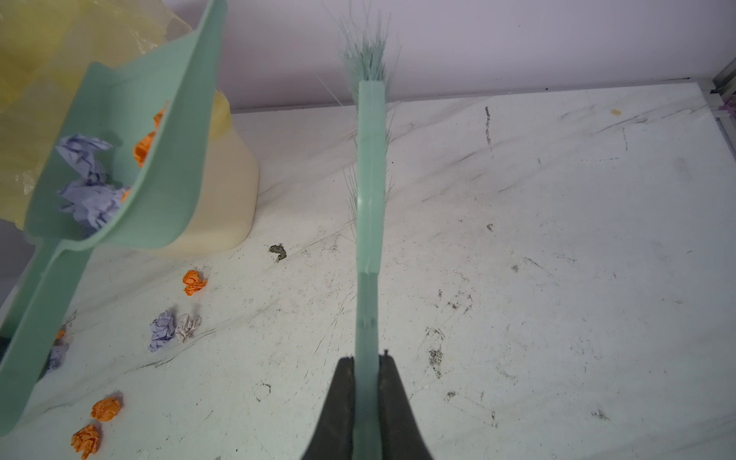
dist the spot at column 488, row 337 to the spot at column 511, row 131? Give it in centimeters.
about 28.2 centimeters
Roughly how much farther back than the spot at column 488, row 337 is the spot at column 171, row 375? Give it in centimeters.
about 5.6 centimeters
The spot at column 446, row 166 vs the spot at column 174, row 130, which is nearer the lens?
the spot at column 174, row 130
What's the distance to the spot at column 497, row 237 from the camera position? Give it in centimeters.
about 33.5 centimeters
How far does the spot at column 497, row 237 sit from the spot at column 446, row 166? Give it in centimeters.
about 12.2 centimeters
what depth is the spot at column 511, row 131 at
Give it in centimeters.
about 39.2 centimeters
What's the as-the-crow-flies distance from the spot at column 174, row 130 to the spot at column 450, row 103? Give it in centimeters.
about 42.4 centimeters
